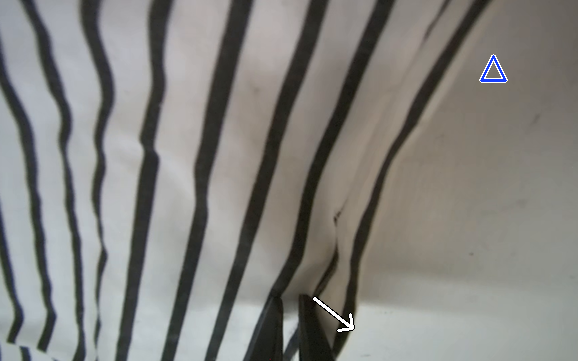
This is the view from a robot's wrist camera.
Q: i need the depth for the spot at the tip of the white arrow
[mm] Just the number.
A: 106
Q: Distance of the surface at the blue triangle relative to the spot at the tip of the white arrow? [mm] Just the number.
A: 109
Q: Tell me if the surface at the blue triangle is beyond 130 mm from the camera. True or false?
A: false
